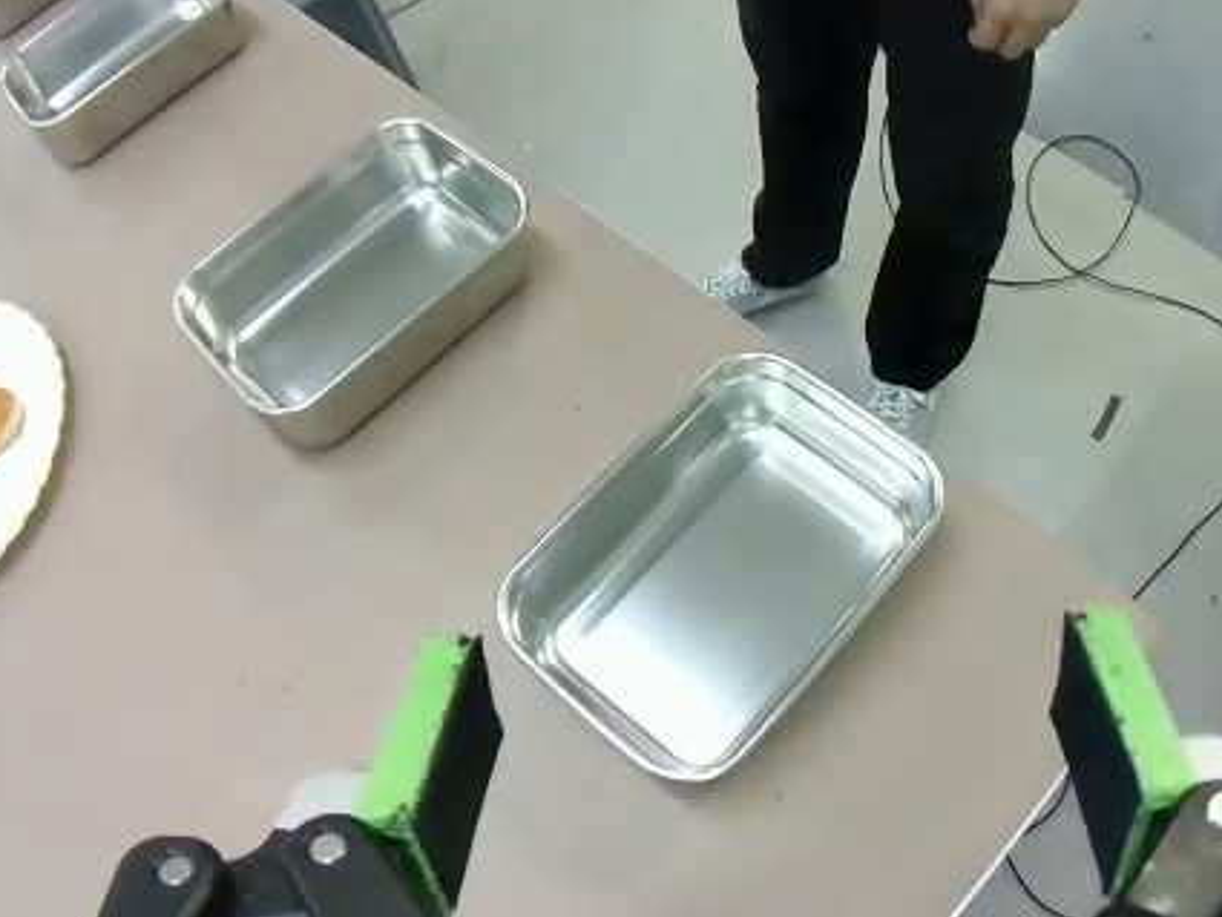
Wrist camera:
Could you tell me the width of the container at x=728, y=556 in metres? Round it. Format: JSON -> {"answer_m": 0.13}
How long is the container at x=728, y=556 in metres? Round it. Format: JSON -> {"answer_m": 0.19}
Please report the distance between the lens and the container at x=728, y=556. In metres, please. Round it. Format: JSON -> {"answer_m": 0.49}
